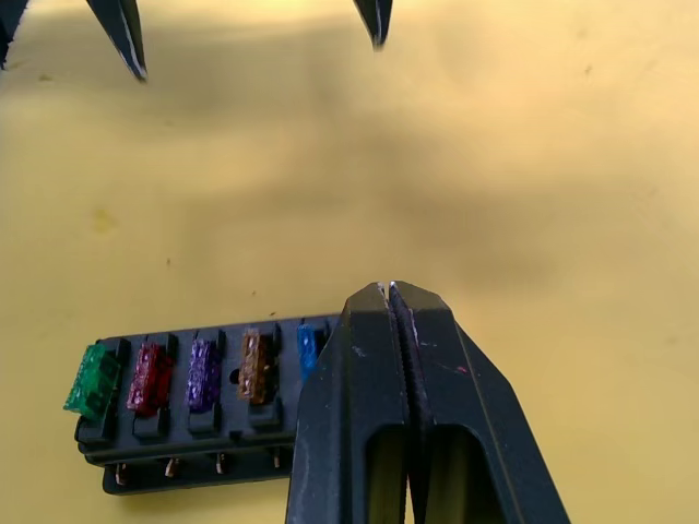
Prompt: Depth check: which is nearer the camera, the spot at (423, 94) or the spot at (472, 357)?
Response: spot at (472, 357)

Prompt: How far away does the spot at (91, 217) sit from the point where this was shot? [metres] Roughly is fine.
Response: 0.19

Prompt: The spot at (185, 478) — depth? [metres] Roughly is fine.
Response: 0.13

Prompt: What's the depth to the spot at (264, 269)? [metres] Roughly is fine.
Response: 0.17

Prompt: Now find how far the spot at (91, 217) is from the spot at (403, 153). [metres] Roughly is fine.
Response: 0.14

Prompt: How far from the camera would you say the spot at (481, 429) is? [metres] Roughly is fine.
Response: 0.06

